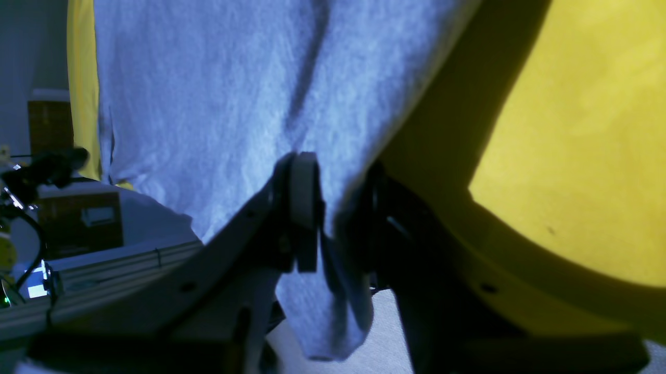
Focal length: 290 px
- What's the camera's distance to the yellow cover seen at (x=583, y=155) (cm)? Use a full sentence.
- From where the picture was taken, the yellow cover seen at (x=583, y=155) is about 8.0 cm away.
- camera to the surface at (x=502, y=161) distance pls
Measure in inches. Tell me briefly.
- The surface at (x=502, y=161) is at a depth of 3.7 in.
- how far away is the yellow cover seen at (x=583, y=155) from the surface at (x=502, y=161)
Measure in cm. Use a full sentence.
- A string stretched from the surface at (x=502, y=161) to the yellow cover seen at (x=583, y=155) would measure 2.0 cm.
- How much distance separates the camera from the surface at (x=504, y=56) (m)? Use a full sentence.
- From where the picture was taken, the surface at (x=504, y=56) is about 0.091 m away.
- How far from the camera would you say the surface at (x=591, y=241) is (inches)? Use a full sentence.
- The camera sees the surface at (x=591, y=241) at a depth of 3.2 in.
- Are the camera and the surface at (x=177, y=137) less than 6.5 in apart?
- no
